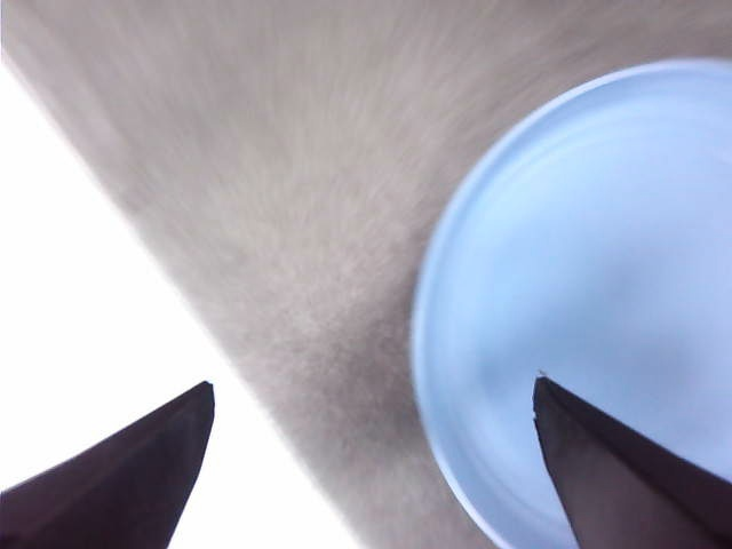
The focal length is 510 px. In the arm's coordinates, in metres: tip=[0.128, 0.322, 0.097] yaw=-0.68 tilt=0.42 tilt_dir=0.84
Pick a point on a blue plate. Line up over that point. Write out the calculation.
Blue plate: pixel (578, 265)
Going straight down, the gripper lands at: (372, 359)
Gap right in the image ≈ 0.076 m
Gap up in the image ≈ 0.035 m
Image right, in the arm's axes = (cos(yaw), sin(yaw)) = (cos(-0.68), sin(-0.68)) = (0.778, -0.629)
Image up, in the arm's axes = (-sin(yaw), cos(yaw)) = (0.629, 0.778)
Move = gap right × image right + gap up × image up = 0.076 × (0.778, -0.629) + 0.035 × (0.629, 0.778) = (0.081, -0.021) m
New position = tip + move = (0.128, 0.322) + (0.081, -0.021) = (0.209, 0.301) m
Distance to move = √(0.081² + (-0.021)²) = 0.084 m
Lined up before the move (within 0.02 m)? 0.084 ≥ 0.02, so no
